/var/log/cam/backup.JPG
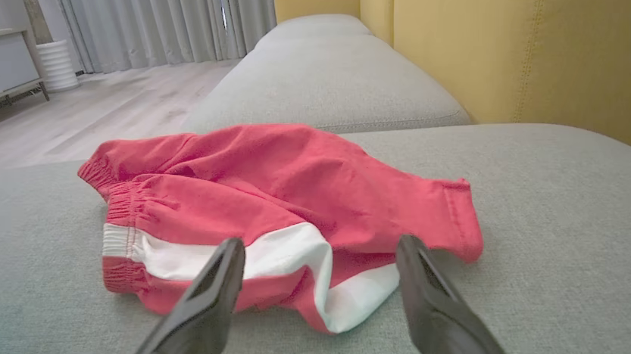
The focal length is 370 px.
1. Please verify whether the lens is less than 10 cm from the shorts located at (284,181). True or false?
False.
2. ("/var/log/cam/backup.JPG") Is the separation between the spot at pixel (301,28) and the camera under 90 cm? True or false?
False.
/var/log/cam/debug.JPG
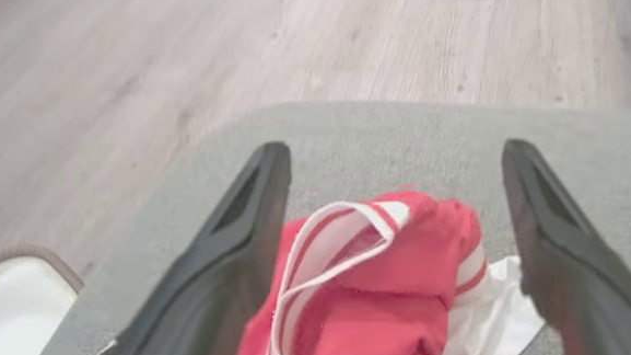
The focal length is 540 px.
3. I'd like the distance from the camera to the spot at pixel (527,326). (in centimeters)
Close to 21.8 cm.
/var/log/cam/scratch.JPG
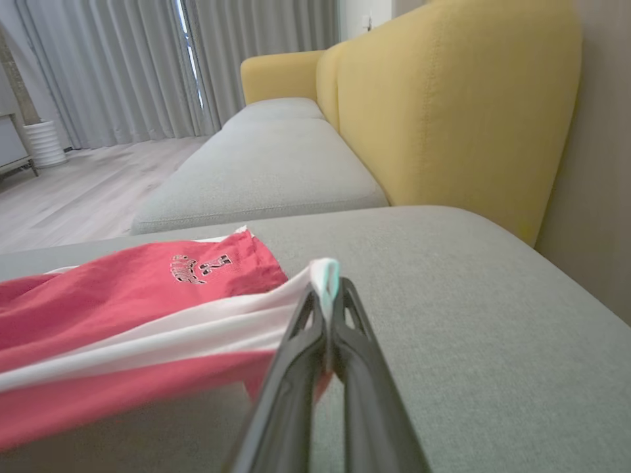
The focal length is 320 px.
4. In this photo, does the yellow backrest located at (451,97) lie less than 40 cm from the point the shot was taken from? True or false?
False.
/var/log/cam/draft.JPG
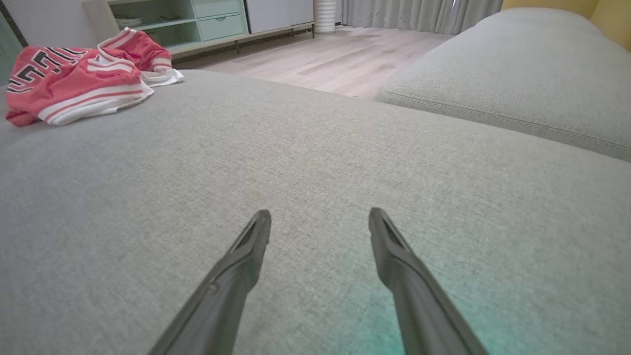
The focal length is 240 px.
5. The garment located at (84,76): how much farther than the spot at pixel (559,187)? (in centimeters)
The garment located at (84,76) sits 13.5 cm further back.
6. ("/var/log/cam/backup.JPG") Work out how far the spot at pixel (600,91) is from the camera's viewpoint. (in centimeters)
It's about 58.1 cm away.
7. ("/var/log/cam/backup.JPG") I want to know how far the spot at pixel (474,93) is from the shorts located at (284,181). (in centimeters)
I'd say 60.3 cm.
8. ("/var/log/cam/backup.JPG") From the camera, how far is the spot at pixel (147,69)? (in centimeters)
Looks like 364.8 cm.
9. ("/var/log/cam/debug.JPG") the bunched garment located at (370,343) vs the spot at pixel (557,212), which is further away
The bunched garment located at (370,343) is further away.
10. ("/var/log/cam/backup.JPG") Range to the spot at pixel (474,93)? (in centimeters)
About 73.3 cm from the camera.
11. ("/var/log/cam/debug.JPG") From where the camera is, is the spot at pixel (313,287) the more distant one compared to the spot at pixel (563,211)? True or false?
True.
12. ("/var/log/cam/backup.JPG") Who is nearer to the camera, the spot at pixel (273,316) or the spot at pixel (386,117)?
It's the spot at pixel (273,316).
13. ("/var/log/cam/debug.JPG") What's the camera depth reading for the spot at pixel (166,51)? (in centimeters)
Somewhere near 112.5 cm.
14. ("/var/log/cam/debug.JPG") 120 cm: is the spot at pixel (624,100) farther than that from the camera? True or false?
False.
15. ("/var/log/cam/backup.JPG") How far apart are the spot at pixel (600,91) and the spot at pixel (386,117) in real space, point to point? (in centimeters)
It's about 32.8 cm.
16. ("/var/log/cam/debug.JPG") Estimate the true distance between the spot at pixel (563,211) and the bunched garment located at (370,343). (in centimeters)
It comes to 10.7 cm.
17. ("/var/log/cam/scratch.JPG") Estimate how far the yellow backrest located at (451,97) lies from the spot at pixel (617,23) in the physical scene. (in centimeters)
Roughly 27.7 cm in a straight line.
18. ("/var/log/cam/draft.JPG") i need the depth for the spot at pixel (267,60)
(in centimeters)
The camera is 204.1 cm from the spot at pixel (267,60).
